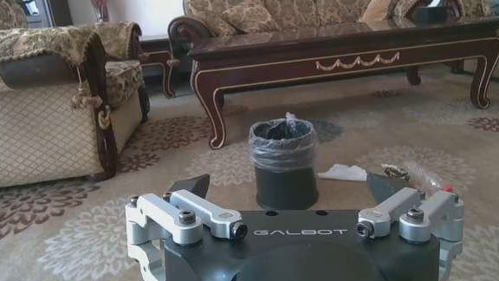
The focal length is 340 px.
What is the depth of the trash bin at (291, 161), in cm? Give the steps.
Real size ≈ 20.0 cm
Opposite edges: (252, 161), (313, 161)
Size in pixels = 313 - 252 = 61 px
Depth = focal length * real size / size in pixels = 340 * 20.0 / 61 = 111.5 cm
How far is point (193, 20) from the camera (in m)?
2.686
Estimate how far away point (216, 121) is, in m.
1.694
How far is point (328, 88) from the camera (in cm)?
272.6
